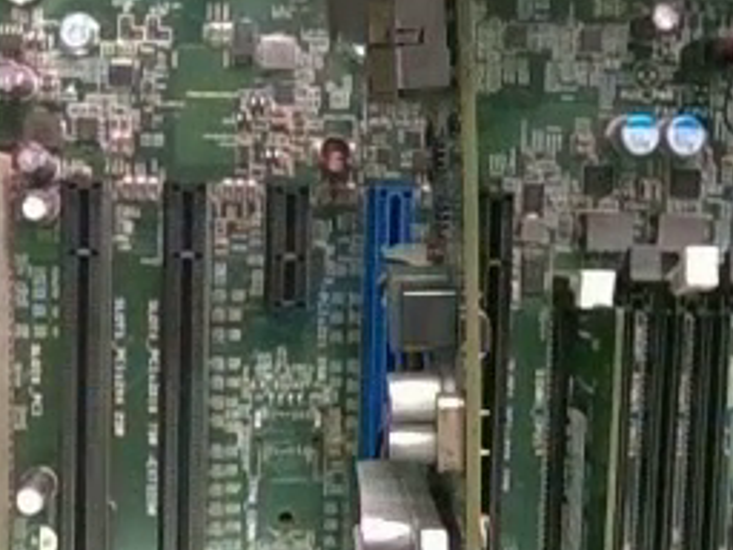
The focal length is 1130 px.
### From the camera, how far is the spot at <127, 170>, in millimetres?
That's 230 millimetres.

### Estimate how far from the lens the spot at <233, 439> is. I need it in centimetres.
23.5 centimetres from the camera.

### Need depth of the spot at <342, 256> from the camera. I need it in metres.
0.234 metres from the camera.

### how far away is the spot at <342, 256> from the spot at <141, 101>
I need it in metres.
About 0.052 metres apart.

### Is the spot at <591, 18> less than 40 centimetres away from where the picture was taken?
Yes

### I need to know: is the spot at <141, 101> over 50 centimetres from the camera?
No

